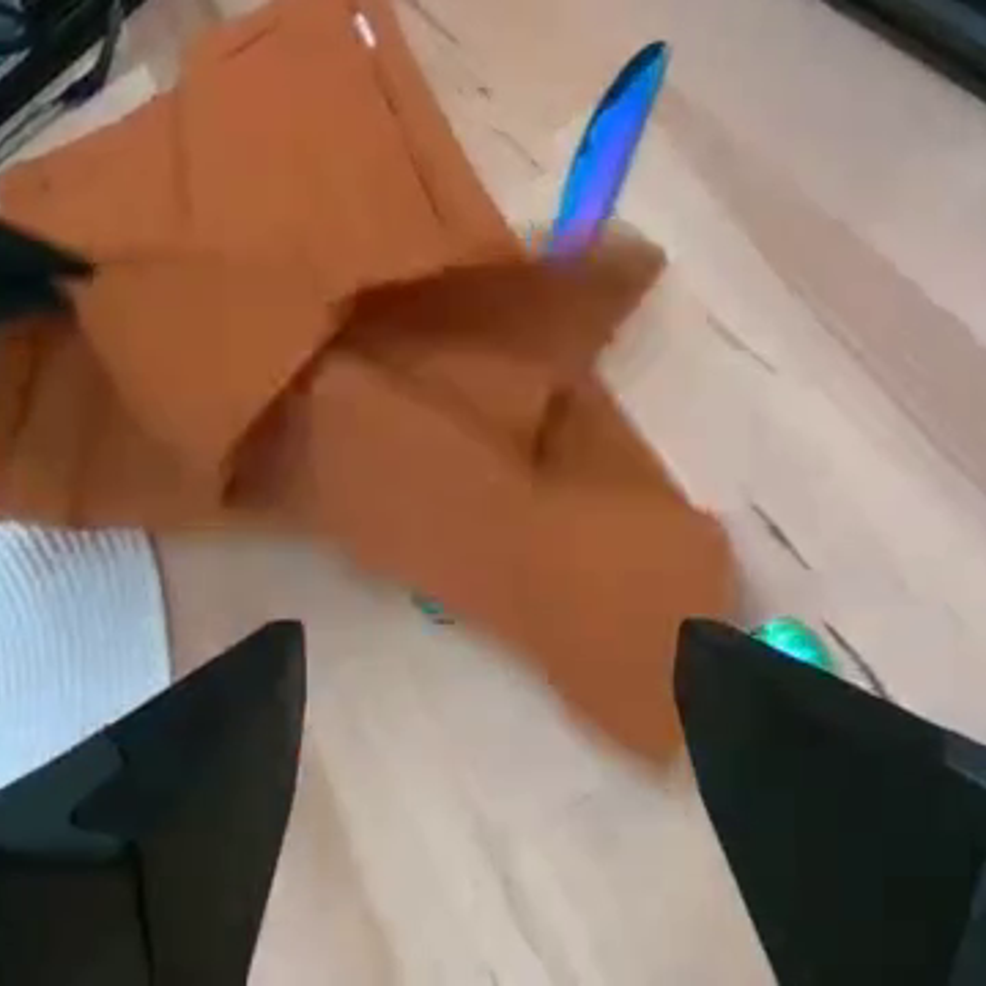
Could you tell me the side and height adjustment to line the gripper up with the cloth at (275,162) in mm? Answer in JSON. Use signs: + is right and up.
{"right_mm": -68, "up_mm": 57}
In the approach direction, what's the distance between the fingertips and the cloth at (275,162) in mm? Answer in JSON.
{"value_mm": 314}
